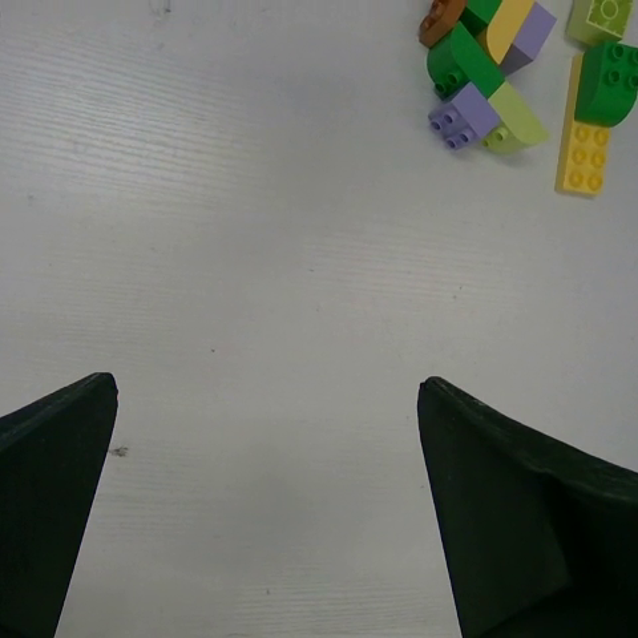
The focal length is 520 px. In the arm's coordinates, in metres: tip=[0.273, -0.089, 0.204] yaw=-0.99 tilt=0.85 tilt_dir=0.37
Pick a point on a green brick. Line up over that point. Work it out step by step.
Green brick: at (610, 79)
Going straight down, the gripper lands at: (205, 337)
Gap right in the image ≈ 0.261 m
Gap up in the image ≈ 0.171 m
Image right, in the arm's axes = (cos(yaw), sin(yaw)) = (cos(-0.99), sin(-0.99)) = (0.549, -0.836)
Image up, in the arm's axes = (-sin(yaw), cos(yaw)) = (0.836, 0.549)
Move = gap right · image right + gap up · image up = 0.261 · (0.549, -0.836) + 0.171 · (0.836, 0.549) = (0.286, -0.124) m
New position = tip + move = (0.273, -0.089) + (0.286, -0.124) = (0.559, -0.213) m
Length of the move = √(0.286² + (-0.124)²) = 0.312 m
Lined up already (within 0.02 m)? 0.312 ≥ 0.02, so no
